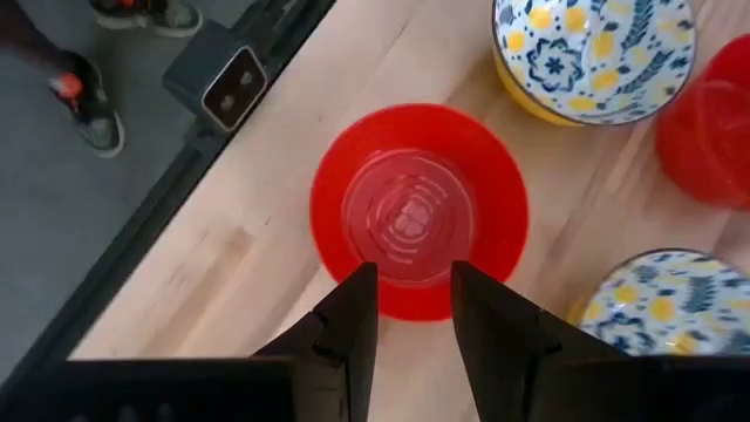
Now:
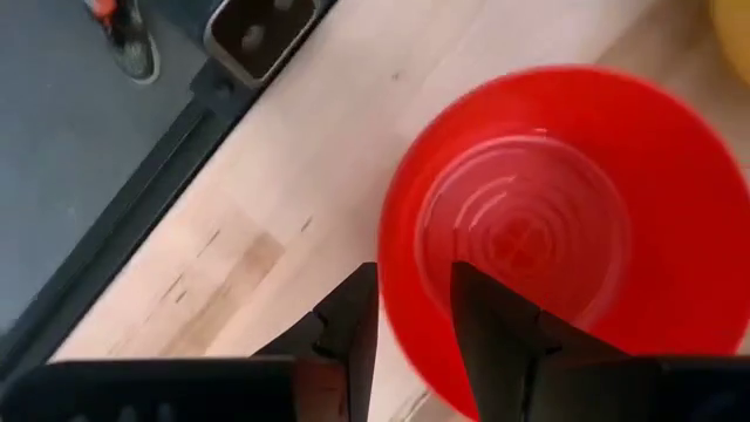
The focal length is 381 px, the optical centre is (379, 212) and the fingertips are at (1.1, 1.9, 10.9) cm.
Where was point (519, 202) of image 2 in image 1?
[408, 191]
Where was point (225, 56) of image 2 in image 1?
[211, 115]
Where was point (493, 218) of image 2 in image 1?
[392, 203]
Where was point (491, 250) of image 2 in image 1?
[389, 222]
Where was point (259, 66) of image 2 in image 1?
[231, 120]
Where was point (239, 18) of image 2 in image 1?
[218, 92]
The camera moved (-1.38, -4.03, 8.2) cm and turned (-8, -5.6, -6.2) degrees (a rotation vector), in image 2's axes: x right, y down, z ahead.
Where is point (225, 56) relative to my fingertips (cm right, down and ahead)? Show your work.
In image 1: (211, 115)
Lens distortion: small
With the camera's turn undone = (211, 115) rotated by (8, 5.6, 6.2) degrees = (261, 45)
Shift in x = 261 − 225 = 36 px
Pixels from centre = 261 − 379 = -118 px
Depth = (focal length × move right − pixels from centre × move ahead) ÷ shift = (381 × (-1.38) − (-118) × 8.2) ÷ 36 = (-525.78 − (-967.6)) ÷ 36 = 441.82 ÷ 36 = 12.3 cm
Right of the camera = (x − centre x) × depth ÷ focal length = (225 − 379) × 12.3 ÷ 381 = -5.0 cm
Down from the camera = (y − centre y) × depth ÷ focal length = (56 − 212) × 12.3 ÷ 381 = -5.0 cm
From the fingertips = (right, down, depth) − fingertips = (-5.0, -5.0, 12.3) − (1.1, 1.9, 10.9) = (-6.1, -6.9, 1.4) cm
Between the fingers? no
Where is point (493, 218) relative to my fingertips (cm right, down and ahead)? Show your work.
In image 1: (392, 203)
Lens distortion: small
With the camera's turn undone = (392, 203) rotated by (8, 5.6, 6.2) degrees = (434, 153)
Shift in y = 153 − 218 = -65 px
Pixels from centre = 153 − 212 = -59 px
Depth = (focal length × move down − pixels from centre × move ahead) ÷ shift = (381 × (-4.03) − (-59) × 8.2) ÷ (-65) = (-1535.43 − (-483.8)) ÷ (-65) = -1051.63 ÷ (-65) = 16.2 cm
Right of the camera = (x − centre x) × depth ÷ focal length = (493 − 379) × 16.2 ÷ 381 = 4.8 cm
Down from the camera = (y − centre y) × depth ÷ focal length = (218 − 212) × 16.2 ÷ 381 = 0.3 cm
From the fingertips = (right, down, depth) − fingertips = (4.8, 0.3, 16.2) − (1.1, 1.9, 10.9) = (3.7, -1.6, 5.3) cm
Between the fingers? no
